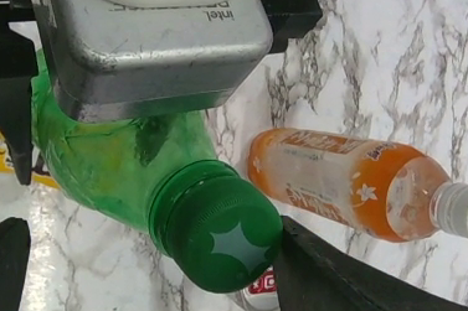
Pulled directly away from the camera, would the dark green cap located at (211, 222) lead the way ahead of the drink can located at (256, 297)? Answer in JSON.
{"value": "no"}
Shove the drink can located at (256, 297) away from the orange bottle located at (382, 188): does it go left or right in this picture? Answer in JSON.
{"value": "left"}
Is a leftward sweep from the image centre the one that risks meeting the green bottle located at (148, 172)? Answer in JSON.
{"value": "yes"}
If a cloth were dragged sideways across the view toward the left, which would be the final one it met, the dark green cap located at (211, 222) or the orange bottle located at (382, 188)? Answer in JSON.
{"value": "the dark green cap"}
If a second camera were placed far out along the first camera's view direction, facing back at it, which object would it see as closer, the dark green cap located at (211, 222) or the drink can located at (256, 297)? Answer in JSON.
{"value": "the drink can"}
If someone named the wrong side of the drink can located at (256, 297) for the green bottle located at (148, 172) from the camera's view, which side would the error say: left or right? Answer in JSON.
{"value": "right"}
